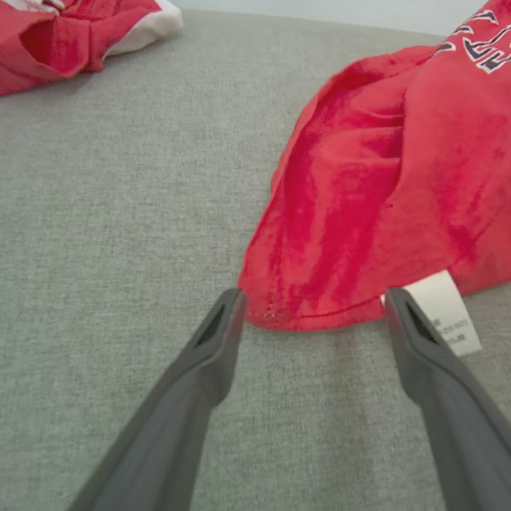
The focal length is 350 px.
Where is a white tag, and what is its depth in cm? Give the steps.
Position in the image: (448, 313)
Edge pixels: (424, 278), (471, 352)
Size in pixels = √((471 - 424)² + (352 - 278)²) = 88 px
Physical size ≈ 2.9 cm
Depth = focal length · physical size / size in pixels = 350 · 2.9 / 88 = 11.5 cm
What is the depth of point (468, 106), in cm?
16.2
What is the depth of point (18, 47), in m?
0.149
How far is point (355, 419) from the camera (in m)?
0.113
